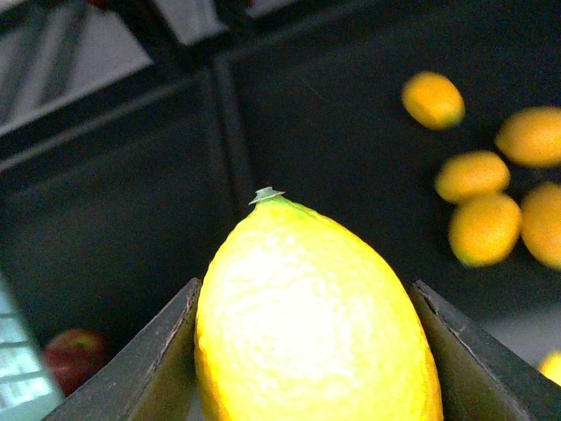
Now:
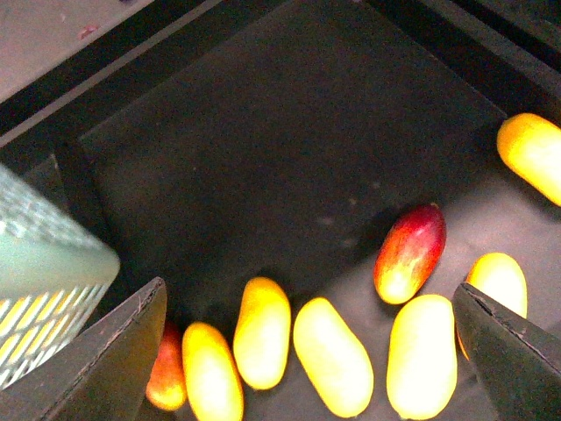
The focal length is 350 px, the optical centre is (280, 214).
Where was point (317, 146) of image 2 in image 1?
hidden
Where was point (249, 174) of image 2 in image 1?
hidden
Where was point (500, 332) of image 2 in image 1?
on the gripper
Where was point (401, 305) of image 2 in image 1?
out of view
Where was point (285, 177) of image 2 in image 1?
hidden
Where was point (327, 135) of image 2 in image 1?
hidden
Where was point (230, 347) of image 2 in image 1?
out of view
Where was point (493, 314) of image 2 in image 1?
on the gripper
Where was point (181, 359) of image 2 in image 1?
out of view
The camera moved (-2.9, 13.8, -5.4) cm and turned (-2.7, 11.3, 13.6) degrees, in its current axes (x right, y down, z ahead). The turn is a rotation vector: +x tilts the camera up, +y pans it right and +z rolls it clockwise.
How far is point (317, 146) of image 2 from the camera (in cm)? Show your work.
In image 1: hidden, so can't triangulate
Depth ≈ 51.4 cm
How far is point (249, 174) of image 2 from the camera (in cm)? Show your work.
In image 1: hidden, so can't triangulate
Depth ≈ 52.5 cm
